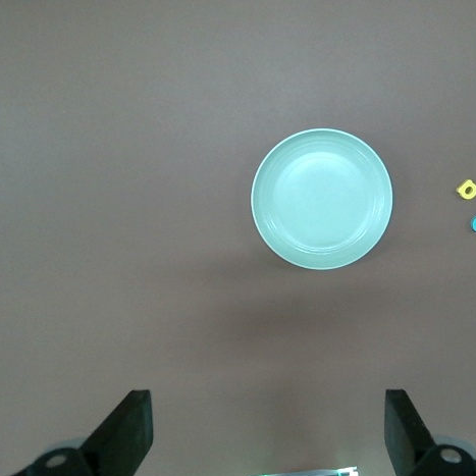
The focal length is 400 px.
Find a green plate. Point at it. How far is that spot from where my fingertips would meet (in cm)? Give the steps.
Where the fingertips would meet: pixel (269, 398), depth ≈ 16.4 cm
Green plate: pixel (321, 199), depth ≈ 57.0 cm
Forward = object depth − fingertip depth = 57.0 − 16.4 = 40.6 cm
Right of the fingertips ≈ 4.9 cm
Down from the fingertips ≈ -13.4 cm
Distance = √(forward² + right² + down²) = √(40.6² + 4.9² + (-13.4)²) = 43.0 cm
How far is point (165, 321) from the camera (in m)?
0.615
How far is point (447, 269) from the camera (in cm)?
59.9
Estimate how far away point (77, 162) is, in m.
0.562
